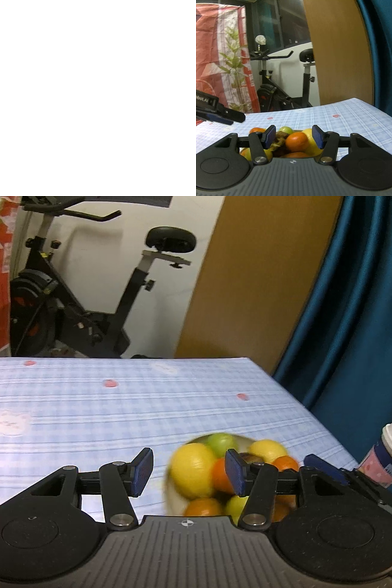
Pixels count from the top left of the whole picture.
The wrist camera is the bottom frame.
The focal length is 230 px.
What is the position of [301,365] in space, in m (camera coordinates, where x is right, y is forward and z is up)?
(0.319, 0.634, 0.080)

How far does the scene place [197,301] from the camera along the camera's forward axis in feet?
1.860

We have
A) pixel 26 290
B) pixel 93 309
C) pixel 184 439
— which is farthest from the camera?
pixel 93 309

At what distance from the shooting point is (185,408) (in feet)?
1.139

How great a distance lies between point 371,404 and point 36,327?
130.7cm

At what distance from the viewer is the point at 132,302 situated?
0.862m

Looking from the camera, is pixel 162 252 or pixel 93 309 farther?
pixel 93 309

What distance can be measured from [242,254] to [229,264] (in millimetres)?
44

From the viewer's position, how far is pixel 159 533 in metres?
0.054

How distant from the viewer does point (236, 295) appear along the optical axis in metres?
0.554

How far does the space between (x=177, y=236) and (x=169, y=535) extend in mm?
833

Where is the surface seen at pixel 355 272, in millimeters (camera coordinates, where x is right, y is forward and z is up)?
(430, 439, 325)

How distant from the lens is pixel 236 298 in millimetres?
559

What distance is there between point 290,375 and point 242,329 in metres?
0.214

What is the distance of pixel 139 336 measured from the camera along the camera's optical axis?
123.9cm

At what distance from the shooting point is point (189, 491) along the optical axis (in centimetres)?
19.9

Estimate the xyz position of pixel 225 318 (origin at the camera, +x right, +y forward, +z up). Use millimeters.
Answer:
(80, 590, 199)

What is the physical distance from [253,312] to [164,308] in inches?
28.50

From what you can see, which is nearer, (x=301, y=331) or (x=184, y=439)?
(x=184, y=439)

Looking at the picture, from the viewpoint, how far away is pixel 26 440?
212mm

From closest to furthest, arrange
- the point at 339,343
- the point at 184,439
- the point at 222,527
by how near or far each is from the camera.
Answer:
the point at 222,527
the point at 184,439
the point at 339,343

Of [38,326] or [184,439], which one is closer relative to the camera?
[184,439]

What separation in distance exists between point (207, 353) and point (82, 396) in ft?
1.371
